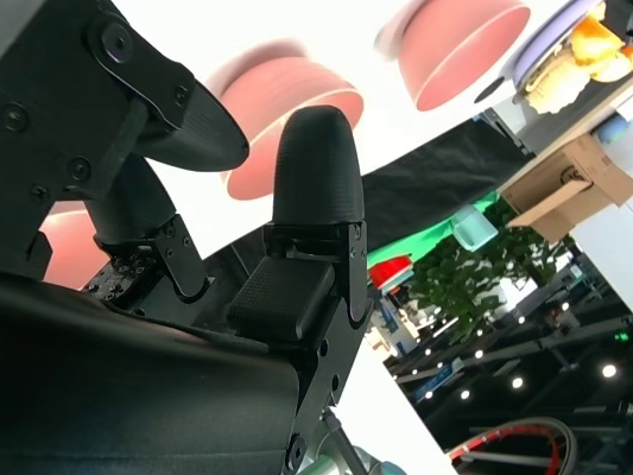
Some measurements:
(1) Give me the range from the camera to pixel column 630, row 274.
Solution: 7.2 ft
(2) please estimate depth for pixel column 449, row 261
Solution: 12.2 ft
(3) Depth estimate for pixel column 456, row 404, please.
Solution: 17.4 ft
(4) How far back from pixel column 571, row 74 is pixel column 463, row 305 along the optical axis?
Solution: 10.4 ft
